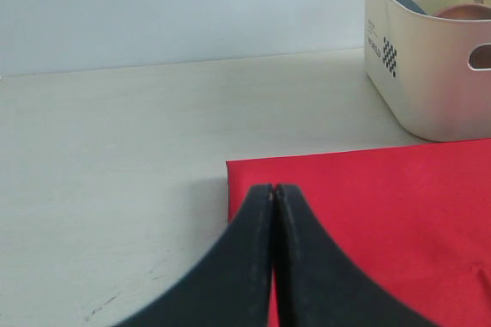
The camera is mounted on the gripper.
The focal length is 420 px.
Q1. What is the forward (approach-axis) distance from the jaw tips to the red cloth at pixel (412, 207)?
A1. about 21.0 centimeters

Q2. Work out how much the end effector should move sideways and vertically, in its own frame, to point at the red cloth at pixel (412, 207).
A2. 11.8 centimeters to the right, then 14.1 centimeters down

